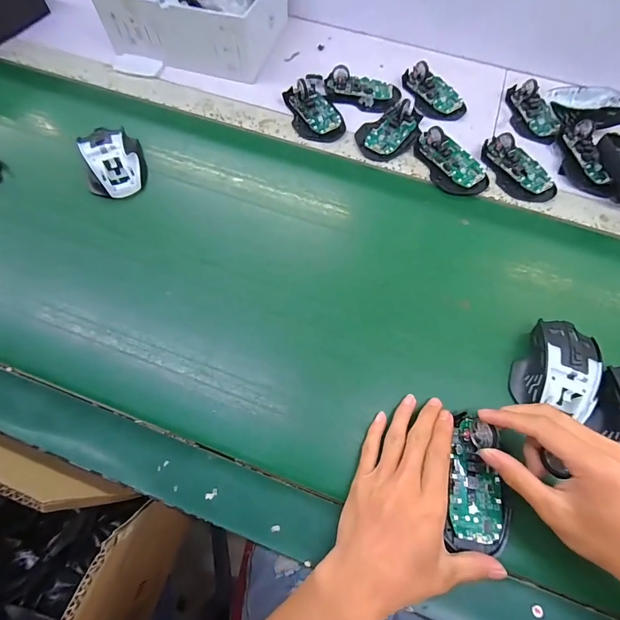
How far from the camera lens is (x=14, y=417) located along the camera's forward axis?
0.312 metres

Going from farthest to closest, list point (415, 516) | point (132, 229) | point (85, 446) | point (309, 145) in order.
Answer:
point (309, 145) → point (132, 229) → point (85, 446) → point (415, 516)

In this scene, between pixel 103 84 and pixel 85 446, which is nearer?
pixel 85 446

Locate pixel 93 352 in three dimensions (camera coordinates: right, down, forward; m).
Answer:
(-0.224, 0.044, 0.351)

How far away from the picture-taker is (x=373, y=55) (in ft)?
1.888

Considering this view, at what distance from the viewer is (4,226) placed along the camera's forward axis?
403 millimetres

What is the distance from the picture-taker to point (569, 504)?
0.243 meters

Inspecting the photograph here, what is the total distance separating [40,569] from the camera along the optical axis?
1.552 feet

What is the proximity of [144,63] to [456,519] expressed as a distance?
0.734 m

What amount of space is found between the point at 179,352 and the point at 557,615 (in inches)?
15.75

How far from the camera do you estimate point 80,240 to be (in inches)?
15.45

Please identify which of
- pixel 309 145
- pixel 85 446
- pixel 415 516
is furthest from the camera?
pixel 309 145

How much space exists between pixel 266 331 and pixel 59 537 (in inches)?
18.20

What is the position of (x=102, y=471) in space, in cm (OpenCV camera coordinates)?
(-18.2, 14.2, 29.8)

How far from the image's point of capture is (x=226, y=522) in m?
0.294

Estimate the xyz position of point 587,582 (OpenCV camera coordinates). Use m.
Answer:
(0.231, 0.227, 0.282)

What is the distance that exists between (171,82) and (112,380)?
46.0 cm

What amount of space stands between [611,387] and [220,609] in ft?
2.792

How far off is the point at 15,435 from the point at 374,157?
20.07 inches

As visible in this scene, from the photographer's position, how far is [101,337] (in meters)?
0.358

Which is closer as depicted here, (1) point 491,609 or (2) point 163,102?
(1) point 491,609

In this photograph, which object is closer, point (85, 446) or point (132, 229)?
point (85, 446)

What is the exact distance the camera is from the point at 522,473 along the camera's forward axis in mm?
266
